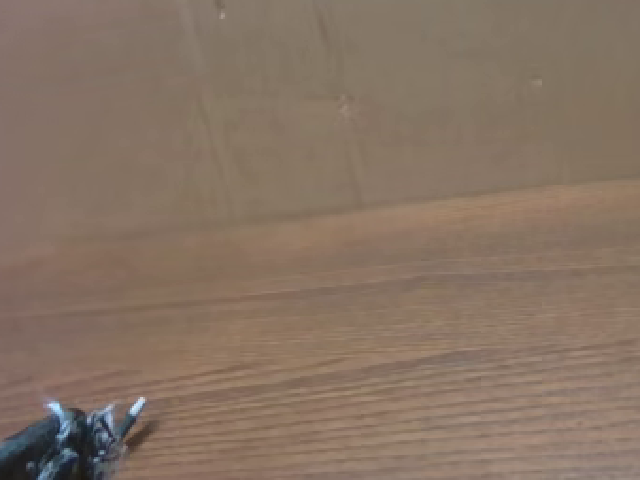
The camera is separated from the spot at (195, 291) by 58 cm.
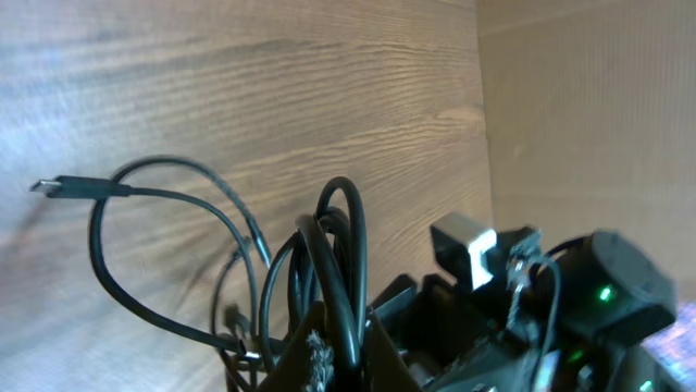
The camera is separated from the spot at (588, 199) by 77 cm.
